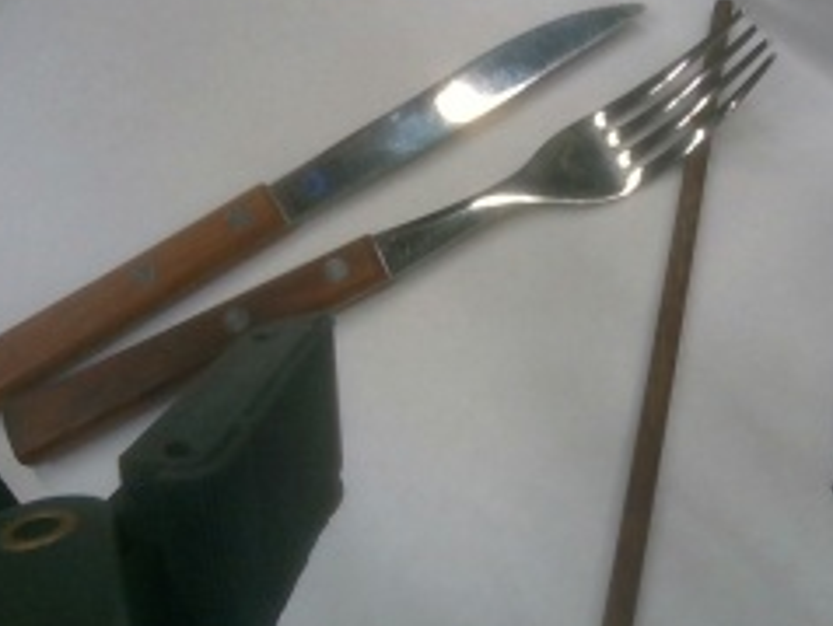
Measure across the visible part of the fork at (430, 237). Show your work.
Actual size: about 21.0 cm
Edge pixels: (22, 458), (771, 55)
Size in pixels = sqrt((771 - 22)^2 + (458 - 55)^2) = 851 px
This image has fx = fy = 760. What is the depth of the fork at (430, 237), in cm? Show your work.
Distance from the camera = focal length * actual size / size in pixels = 760 * 21.0 / 851 = 18.8 cm
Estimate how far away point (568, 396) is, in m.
0.178
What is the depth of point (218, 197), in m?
0.203
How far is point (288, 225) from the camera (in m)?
0.192
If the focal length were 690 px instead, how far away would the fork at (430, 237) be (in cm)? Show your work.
Distance from the camera = focal length * actual size / size in pixels = 690 * 21.0 / 851 = 17.0 cm
